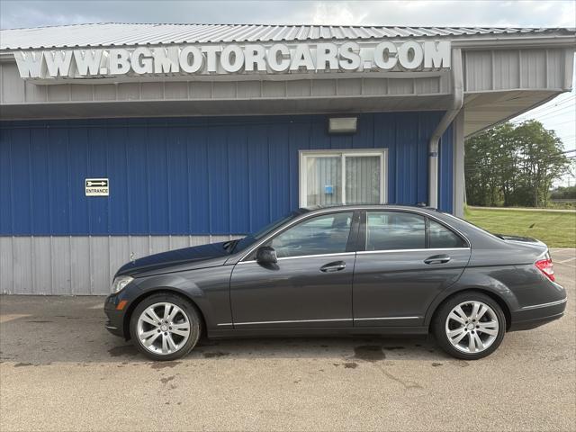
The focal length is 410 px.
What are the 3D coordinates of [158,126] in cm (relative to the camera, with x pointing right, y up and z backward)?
(-216, 150, -680)

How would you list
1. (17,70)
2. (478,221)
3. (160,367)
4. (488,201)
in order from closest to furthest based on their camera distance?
(160,367), (17,70), (478,221), (488,201)

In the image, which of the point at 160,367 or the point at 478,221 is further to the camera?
the point at 478,221

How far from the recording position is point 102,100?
5.77 metres

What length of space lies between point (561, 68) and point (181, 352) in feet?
19.4

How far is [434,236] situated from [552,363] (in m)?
1.64

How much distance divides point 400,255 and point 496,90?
3080 mm

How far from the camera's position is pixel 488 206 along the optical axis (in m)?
60.4

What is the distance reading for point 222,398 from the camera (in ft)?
10.8

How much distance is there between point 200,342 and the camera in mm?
4508

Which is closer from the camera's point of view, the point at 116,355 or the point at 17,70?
the point at 116,355

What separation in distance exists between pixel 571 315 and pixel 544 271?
6.99ft

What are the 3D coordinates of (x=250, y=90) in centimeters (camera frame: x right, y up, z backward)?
(-52, 174, -564)

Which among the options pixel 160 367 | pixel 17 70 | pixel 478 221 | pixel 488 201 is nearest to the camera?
pixel 160 367

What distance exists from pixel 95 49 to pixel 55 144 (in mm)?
2296

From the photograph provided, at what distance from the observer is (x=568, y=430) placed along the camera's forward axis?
278cm

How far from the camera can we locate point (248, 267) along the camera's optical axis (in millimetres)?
3967

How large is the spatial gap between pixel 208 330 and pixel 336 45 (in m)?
3.81

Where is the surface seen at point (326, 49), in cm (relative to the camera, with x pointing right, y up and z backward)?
(49, 213, -520)

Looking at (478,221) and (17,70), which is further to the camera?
(478,221)

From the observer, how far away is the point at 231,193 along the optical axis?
268 inches

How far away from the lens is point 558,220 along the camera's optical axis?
2370 centimetres

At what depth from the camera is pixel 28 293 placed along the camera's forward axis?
699 cm
